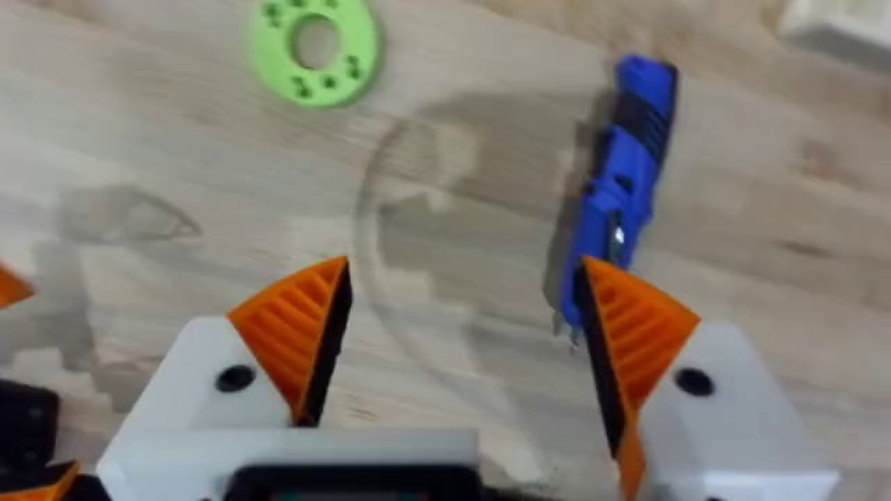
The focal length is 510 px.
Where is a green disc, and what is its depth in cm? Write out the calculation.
Location: (329, 85)
Edge pixels: (251, 53), (379, 53)
Size in pixels = 379 - 251 = 128 px
Real size: about 8.8 cm
Distance from the camera = focal length * real size / size in pixels = 510 * 8.8 / 128 = 35.1 cm
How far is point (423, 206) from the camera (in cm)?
39.6
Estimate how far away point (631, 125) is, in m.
0.354
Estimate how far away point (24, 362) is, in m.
0.412
